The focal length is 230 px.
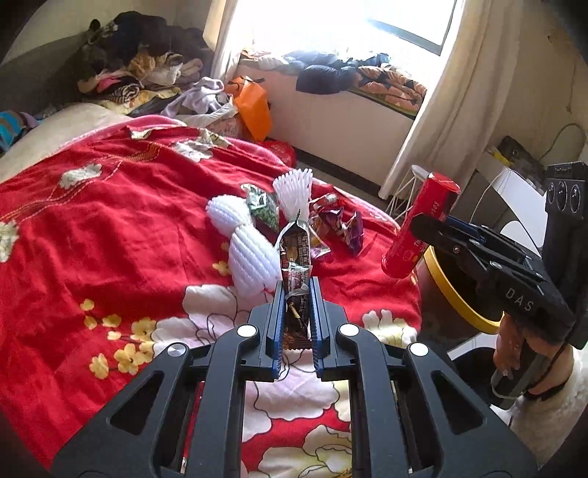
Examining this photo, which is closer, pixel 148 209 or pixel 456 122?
pixel 148 209

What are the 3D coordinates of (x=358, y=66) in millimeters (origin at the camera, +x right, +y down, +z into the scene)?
(437, -1130, 1179)

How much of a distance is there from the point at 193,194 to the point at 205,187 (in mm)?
24

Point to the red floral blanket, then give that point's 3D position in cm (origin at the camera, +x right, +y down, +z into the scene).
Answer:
(110, 228), at (-22.6, -0.7, 21.1)

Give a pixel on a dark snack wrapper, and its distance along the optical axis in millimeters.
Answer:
(295, 254), 121 millimeters

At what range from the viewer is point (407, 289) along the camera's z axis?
29.7cm

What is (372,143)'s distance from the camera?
4.653 feet

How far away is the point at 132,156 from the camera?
368 millimetres

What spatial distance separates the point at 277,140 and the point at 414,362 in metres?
1.784

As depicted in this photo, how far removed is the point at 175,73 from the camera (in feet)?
3.711

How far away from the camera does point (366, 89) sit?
1.208m

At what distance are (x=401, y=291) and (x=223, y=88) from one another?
1.611m

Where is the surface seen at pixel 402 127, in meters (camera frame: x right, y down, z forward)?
(0.716, -0.705, 1.250)

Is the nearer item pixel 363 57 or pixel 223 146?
pixel 223 146

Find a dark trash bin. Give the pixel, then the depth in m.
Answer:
[452,298], 0.286 m

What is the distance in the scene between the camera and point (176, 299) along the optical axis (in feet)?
0.610

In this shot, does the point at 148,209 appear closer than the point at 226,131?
Yes

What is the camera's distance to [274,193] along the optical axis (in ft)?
1.056

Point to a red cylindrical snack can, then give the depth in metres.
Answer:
[405,250], 0.167 metres

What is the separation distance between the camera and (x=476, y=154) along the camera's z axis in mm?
1030

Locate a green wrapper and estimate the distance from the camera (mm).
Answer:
(265,210), 277 mm

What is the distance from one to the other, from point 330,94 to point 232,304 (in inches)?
61.54
